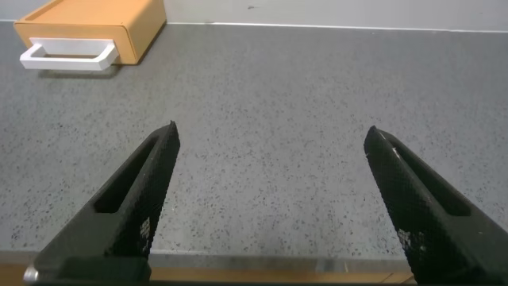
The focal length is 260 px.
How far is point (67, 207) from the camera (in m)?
0.284
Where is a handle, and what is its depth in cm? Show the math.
Location: (48, 46)
Edges: (23, 53), (118, 55)
Apparent size = √((118 - 23)² + (55 - 53)²) = 95 px
Real size ≈ 15.5 cm
Depth = focal length × real size / apparent size = 260 × 15.5 / 95 = 42.4 cm
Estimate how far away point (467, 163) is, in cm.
33.4
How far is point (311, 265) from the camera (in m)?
0.248
